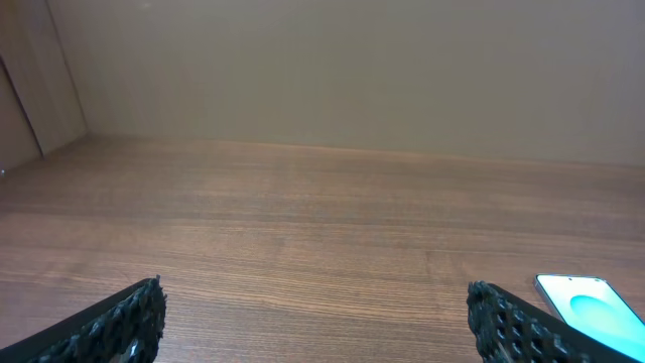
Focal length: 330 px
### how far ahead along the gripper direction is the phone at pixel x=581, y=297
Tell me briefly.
About 159 millimetres, forward only.

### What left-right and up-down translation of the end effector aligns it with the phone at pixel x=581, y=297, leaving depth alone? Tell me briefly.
247 millimetres right and 163 millimetres down.

